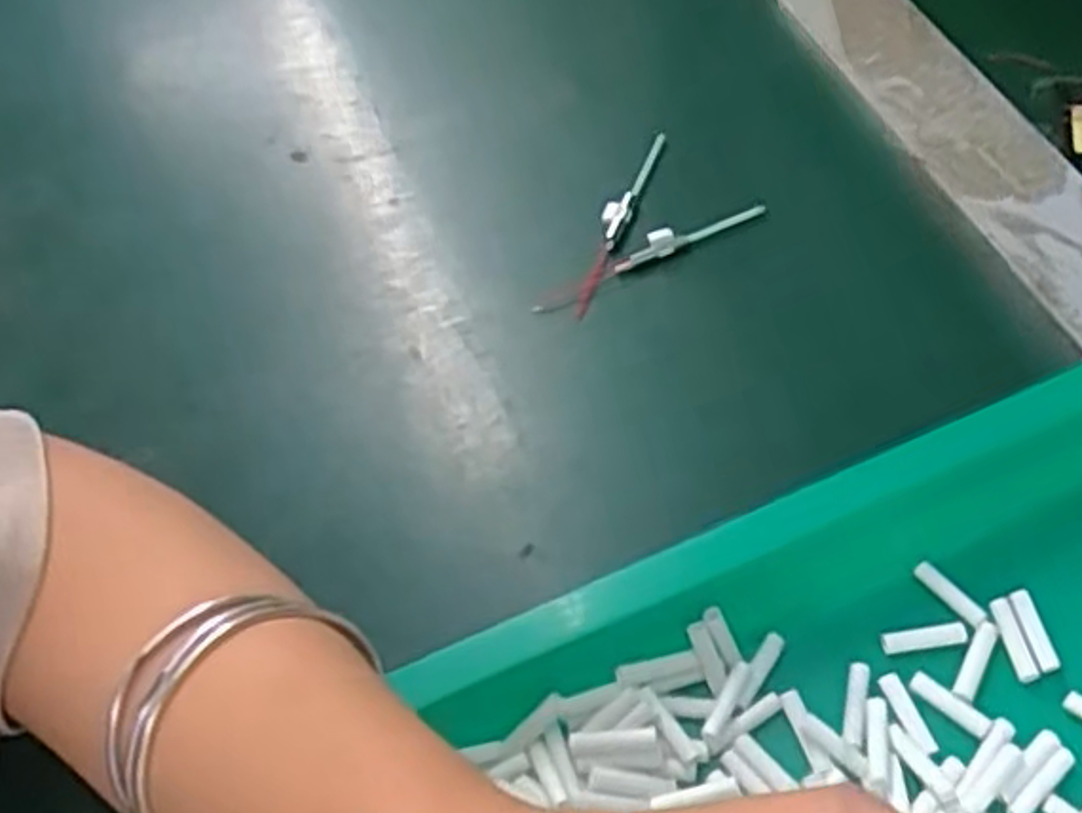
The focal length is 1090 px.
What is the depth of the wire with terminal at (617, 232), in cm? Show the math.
Edges: (664, 133), (574, 311)
Physical size ≈ 7.4 cm
Size in pixels = √((664 − 574)² + (311 − 133)²) = 199 px
Distance from the camera = focal length × physical size ÷ size in pixels = 1090 × 7.4 ÷ 199 = 40.5 cm
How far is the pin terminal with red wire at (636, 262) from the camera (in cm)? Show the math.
Edges: (532, 311), (766, 206)
Physical size ≈ 9.2 cm
Size in pixels = √((766 − 532)² + (311 − 206)²) = 256 px
Distance from the camera = focal length × physical size ÷ size in pixels = 1090 × 9.2 ÷ 256 = 39.2 cm
